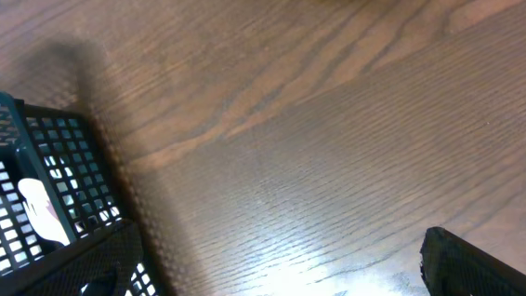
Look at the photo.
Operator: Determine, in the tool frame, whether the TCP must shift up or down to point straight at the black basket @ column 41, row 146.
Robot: down
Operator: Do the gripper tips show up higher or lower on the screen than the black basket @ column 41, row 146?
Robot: lower
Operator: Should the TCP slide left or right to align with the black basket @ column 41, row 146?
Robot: left
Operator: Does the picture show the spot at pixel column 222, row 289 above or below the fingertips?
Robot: below
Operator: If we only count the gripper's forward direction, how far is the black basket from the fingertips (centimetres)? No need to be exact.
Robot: 15 cm
